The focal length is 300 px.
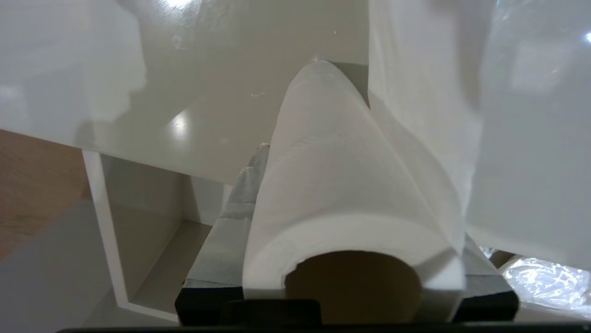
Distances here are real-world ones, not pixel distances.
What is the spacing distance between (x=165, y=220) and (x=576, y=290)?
0.56 metres

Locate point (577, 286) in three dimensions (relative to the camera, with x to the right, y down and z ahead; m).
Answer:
(0.366, 0.151, 0.387)

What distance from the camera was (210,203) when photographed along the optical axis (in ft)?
1.49

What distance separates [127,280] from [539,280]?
51.8cm

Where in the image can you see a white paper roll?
(341, 184)

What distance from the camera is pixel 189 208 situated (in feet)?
1.50

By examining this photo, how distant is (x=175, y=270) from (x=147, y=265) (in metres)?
0.03

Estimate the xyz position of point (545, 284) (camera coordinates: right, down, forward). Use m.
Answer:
(0.334, 0.153, 0.398)

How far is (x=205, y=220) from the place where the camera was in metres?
0.45

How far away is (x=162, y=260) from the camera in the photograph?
1.268 feet

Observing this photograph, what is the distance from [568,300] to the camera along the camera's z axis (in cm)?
41.7

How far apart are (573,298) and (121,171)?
58.7cm

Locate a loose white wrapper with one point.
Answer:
[425,92]

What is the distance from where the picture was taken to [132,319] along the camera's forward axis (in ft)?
1.12

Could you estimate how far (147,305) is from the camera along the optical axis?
0.34 meters

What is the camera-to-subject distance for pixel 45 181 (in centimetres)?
107.3
